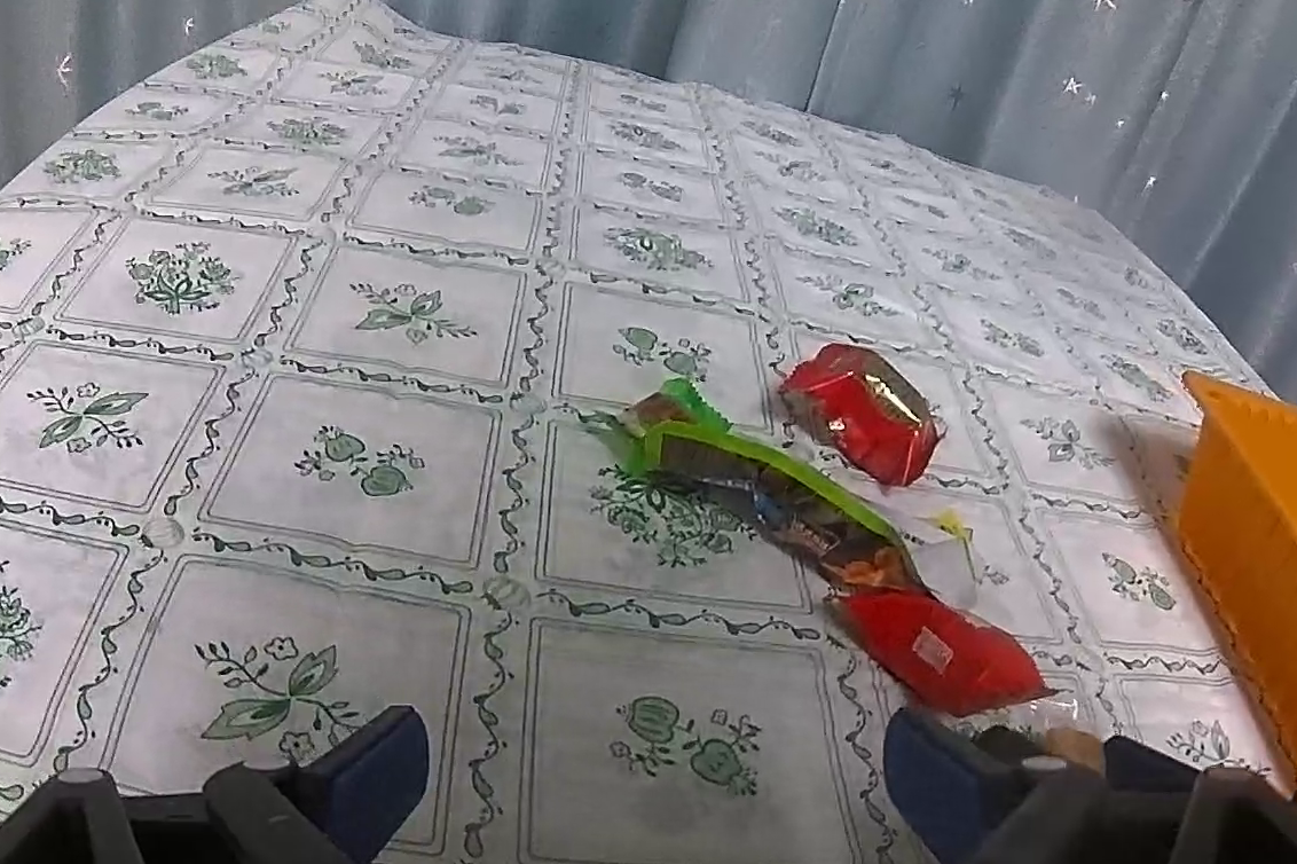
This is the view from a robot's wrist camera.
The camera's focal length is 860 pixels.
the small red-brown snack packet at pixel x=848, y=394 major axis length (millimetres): 61
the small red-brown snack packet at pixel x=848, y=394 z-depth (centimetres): 31.1
